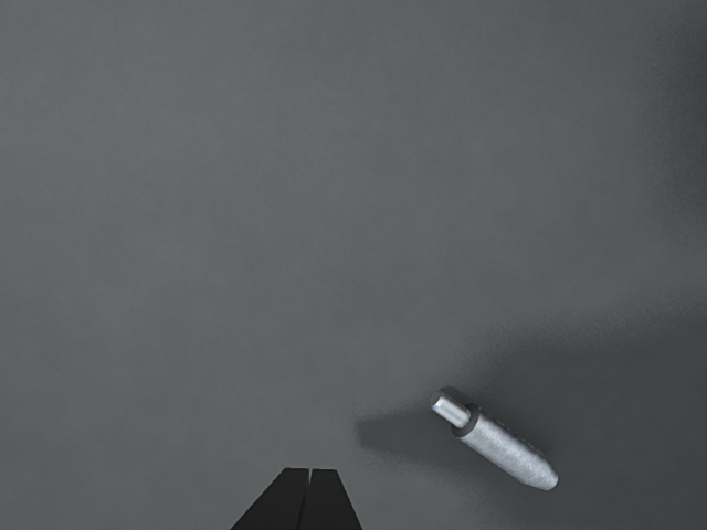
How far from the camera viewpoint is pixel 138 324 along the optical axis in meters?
0.13

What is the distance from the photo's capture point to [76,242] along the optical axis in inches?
4.87

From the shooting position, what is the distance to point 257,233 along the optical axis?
0.12 m

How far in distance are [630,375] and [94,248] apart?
0.14 metres

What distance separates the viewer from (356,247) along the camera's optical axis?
126mm

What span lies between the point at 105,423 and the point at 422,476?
0.09m

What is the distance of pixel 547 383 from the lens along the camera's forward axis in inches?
5.67

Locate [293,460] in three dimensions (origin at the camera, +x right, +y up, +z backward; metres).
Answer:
(-0.017, -0.057, -0.153)

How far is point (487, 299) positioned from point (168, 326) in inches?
3.17

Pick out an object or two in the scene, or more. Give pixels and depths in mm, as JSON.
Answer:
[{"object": "plug", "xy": [496, 442], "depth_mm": 139}]

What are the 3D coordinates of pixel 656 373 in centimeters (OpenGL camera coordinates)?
(8.0, -2.9, -14.3)

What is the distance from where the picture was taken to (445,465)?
155mm

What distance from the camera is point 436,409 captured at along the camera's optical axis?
0.14 meters

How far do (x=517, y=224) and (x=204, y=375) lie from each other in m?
0.09

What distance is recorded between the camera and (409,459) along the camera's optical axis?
0.505 feet
